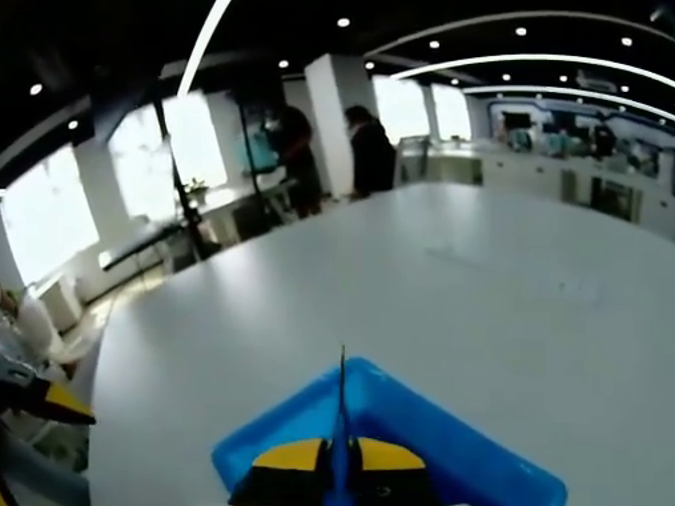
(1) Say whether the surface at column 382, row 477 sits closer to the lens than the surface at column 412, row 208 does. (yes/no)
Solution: Yes.
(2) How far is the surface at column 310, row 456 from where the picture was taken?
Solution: 7.7 cm.
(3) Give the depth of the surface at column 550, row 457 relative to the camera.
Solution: 11.9 cm.
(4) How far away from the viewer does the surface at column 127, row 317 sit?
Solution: 47.6 cm.
